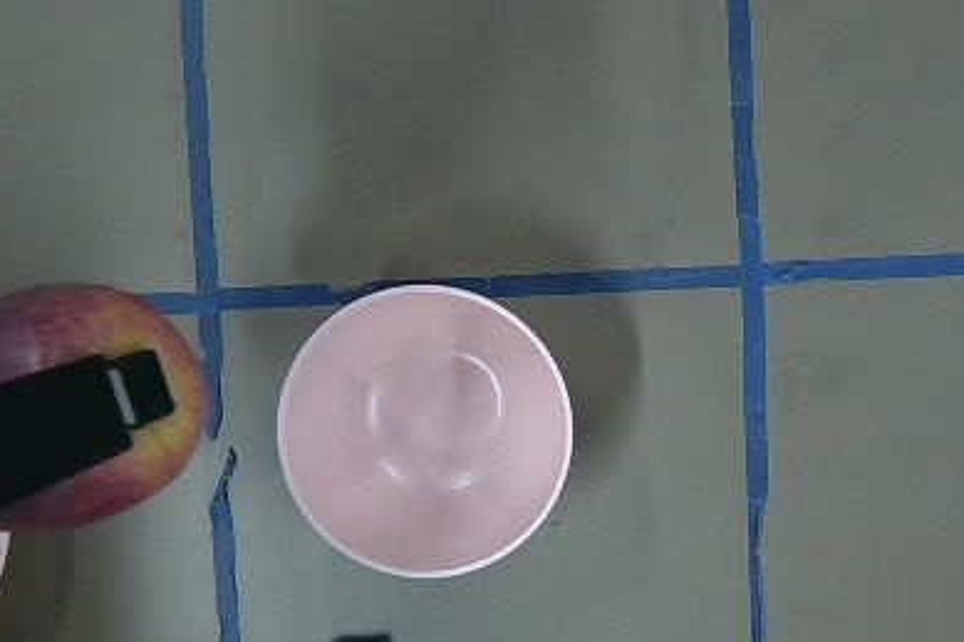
> How wide does the bowl @ (427, 410) measure?
11.7 cm
> Compute the depth of the bowl @ (427, 410) in camera coordinates.
51.8 cm
